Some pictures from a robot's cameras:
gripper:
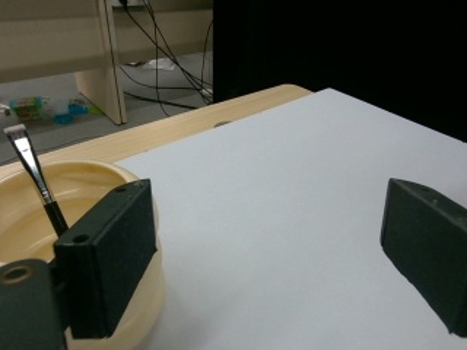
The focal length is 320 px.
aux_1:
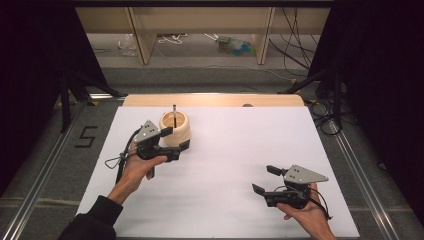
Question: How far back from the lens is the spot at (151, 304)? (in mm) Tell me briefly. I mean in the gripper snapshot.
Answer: That's 205 millimeters.

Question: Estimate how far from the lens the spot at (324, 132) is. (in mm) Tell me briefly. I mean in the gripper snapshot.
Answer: Roughly 471 millimeters from the viewpoint.

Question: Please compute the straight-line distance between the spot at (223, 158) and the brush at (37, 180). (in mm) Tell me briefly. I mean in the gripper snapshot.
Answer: My estimate is 235 millimeters.

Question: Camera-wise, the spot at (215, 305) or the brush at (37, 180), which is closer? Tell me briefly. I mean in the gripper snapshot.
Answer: The brush at (37, 180) is in front.

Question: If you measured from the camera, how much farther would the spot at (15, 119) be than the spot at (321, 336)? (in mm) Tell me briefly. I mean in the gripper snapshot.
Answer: I'd say 1559 millimeters.

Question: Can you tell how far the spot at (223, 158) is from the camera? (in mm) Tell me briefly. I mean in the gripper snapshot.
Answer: Estimated at 396 millimeters.

